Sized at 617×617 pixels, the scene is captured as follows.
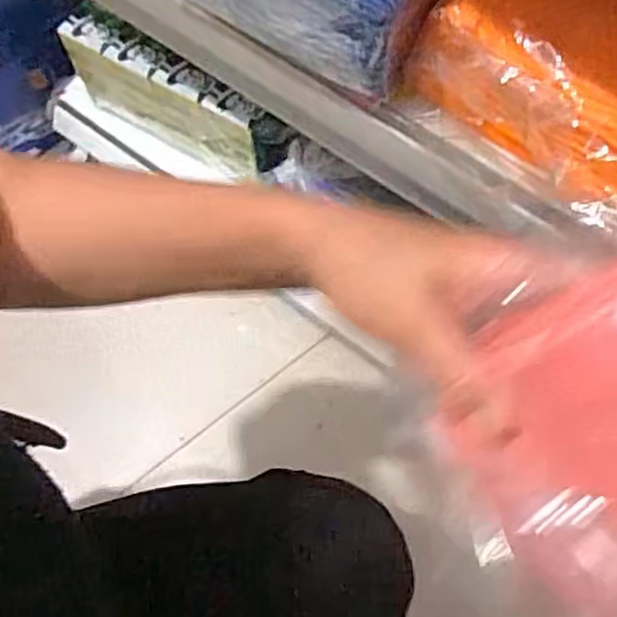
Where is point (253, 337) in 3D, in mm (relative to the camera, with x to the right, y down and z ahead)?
(-64, 32, 872)

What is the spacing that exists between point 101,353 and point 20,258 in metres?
0.498

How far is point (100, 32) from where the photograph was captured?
0.702m

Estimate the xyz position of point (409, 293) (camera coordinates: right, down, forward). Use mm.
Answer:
(39, -7, 275)

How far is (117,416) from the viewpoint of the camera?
2.728 ft

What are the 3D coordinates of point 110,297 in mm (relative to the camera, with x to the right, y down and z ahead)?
(-101, -7, 378)

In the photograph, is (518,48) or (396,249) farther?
(518,48)

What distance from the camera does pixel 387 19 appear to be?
0.395 metres

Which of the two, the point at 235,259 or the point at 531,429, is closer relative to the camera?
the point at 531,429

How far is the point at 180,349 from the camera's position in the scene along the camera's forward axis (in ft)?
2.832

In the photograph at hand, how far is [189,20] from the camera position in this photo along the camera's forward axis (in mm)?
550

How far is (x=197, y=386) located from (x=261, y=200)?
0.573 metres

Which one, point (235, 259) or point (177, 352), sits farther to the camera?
point (177, 352)

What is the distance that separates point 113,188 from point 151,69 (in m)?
0.363

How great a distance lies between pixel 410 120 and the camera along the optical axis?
479 millimetres

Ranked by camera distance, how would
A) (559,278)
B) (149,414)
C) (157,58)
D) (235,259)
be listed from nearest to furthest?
(559,278) → (235,259) → (157,58) → (149,414)

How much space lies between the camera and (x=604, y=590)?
0.254 metres

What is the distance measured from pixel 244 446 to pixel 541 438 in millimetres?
612

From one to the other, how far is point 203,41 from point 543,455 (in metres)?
0.426

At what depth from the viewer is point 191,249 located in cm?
33.7

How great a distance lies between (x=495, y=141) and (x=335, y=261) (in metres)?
0.214

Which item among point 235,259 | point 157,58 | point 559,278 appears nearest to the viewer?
point 559,278

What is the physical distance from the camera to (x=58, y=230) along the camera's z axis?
0.363m
